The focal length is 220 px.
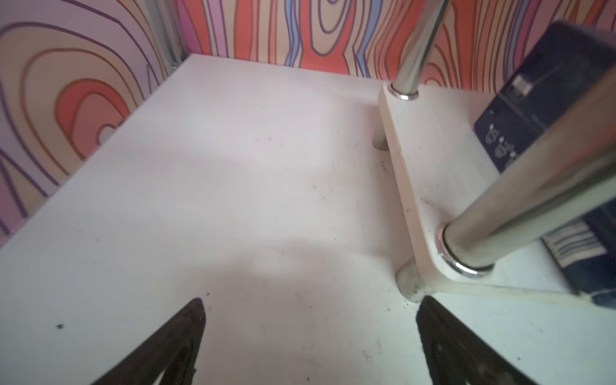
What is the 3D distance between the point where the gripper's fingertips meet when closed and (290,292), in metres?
0.070

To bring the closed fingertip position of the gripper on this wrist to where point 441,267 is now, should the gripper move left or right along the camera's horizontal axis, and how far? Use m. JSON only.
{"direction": "right", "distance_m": 0.069}

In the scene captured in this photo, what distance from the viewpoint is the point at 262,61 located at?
41.0 centimetres

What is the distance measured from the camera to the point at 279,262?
0.172 m

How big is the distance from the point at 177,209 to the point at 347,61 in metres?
0.365

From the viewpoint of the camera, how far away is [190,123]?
264mm

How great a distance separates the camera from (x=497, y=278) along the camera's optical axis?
11.1 centimetres

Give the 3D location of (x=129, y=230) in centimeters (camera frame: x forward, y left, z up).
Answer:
(17.6, 14.8, -3.2)

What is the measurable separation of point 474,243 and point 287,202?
0.473 feet

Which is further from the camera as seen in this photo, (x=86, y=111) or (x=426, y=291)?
(x=86, y=111)

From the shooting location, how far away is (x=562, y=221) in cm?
7.9

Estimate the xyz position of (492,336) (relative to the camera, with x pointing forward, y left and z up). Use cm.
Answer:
(15.3, -13.0, -9.9)

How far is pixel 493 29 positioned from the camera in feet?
1.146

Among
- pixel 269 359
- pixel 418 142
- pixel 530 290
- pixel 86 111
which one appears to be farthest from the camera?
pixel 86 111

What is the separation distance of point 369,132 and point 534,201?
22.0 cm

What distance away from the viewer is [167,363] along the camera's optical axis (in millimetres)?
71

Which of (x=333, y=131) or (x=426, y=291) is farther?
(x=333, y=131)

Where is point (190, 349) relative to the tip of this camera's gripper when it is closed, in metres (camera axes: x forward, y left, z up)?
(-0.010, 0.046, -0.008)

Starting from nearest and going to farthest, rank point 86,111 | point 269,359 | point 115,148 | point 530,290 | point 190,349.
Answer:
point 190,349
point 530,290
point 269,359
point 115,148
point 86,111

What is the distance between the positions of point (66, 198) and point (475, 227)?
30.4cm

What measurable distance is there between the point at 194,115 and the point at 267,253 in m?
0.202

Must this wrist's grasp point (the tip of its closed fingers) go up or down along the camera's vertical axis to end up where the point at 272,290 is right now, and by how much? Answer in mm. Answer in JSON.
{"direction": "down", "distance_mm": 19}

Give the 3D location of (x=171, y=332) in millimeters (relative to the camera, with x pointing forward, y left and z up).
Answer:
(73, 47, -46)

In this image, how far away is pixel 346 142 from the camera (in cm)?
26.8

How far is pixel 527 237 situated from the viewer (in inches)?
3.48

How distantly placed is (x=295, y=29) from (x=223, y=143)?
25.2 cm

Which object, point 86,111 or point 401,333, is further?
point 86,111
